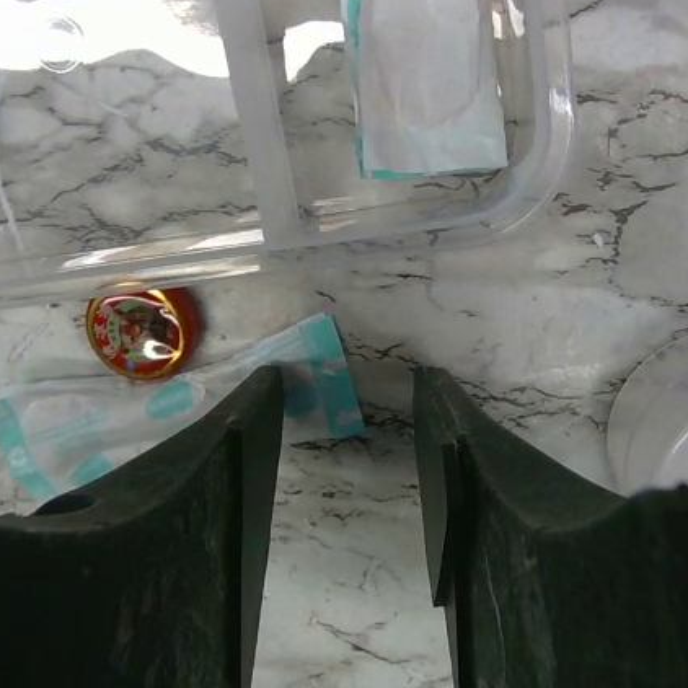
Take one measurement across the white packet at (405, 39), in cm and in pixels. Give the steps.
Real size ~ 2.7 cm
Endpoints: (359, 43), (491, 33)
Size in the image = sqrt((491 - 359)**2 + (43 - 33)**2) = 132 px
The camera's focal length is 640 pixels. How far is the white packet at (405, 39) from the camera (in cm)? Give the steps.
Distance from the camera = focal length * real size / size in the image = 640 * 2.7 / 132 = 13.1 cm
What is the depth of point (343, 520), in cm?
16.7
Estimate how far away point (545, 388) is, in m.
0.153
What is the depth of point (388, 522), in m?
0.166
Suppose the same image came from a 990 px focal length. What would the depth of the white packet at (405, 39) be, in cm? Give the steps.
Distance from the camera = focal length * real size / size in the image = 990 * 2.7 / 132 = 20.2 cm
